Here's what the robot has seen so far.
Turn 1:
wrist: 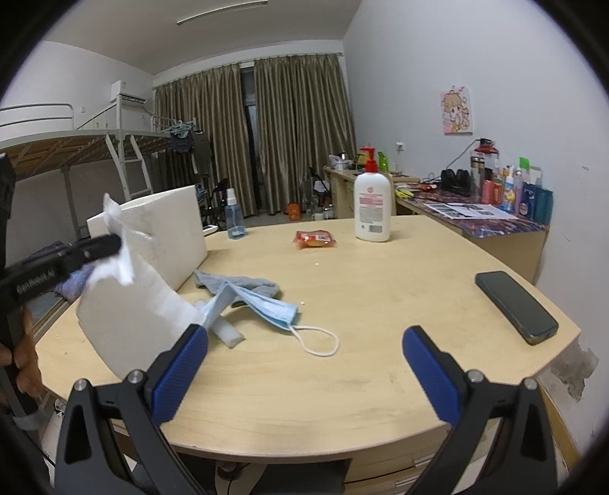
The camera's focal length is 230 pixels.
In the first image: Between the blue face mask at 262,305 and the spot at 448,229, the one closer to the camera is the blue face mask at 262,305.
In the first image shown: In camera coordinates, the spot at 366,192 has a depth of 449 millimetres.
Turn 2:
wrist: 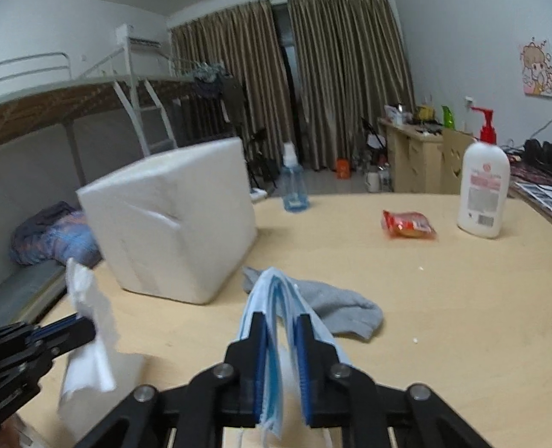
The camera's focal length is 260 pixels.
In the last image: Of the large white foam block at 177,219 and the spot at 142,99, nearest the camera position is the large white foam block at 177,219.
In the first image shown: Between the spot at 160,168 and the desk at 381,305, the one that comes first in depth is the desk at 381,305.
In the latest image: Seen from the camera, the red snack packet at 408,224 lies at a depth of 345 millimetres.
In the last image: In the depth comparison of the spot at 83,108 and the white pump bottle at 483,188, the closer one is the white pump bottle at 483,188.
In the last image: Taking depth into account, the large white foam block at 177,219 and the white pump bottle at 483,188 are 403 millimetres apart.
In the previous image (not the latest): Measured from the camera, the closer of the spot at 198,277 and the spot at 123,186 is the spot at 198,277.
